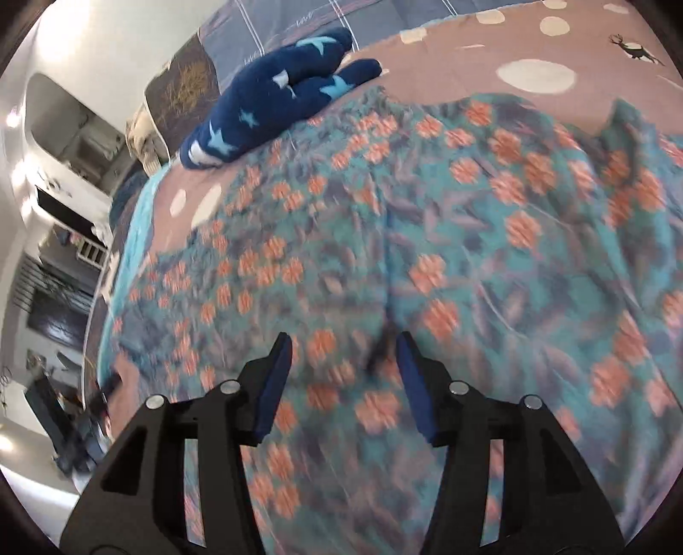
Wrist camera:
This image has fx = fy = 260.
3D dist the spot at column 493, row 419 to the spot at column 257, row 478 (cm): 13
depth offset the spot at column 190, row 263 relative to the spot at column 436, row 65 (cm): 8
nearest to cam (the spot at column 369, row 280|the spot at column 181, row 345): spot at column 369, row 280
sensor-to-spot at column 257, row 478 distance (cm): 11
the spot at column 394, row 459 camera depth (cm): 9
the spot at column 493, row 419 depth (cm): 6
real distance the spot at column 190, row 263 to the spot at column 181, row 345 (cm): 10
